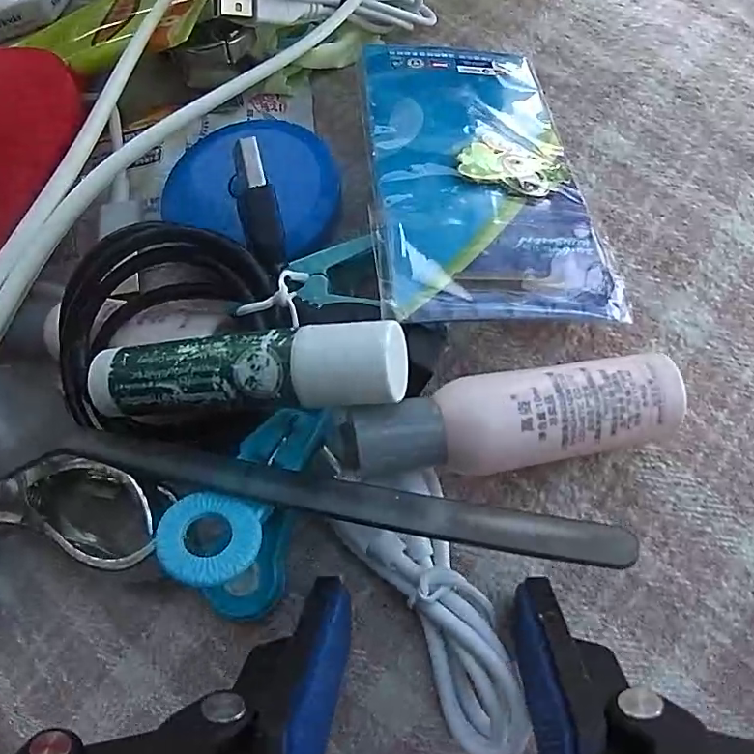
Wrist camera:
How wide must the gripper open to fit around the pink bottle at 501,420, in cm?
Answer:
1.9 centimetres.
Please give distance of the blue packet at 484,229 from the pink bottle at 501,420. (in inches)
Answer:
2.0 inches.
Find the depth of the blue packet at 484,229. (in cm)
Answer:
13.5 centimetres.
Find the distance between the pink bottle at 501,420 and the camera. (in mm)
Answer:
112 millimetres.
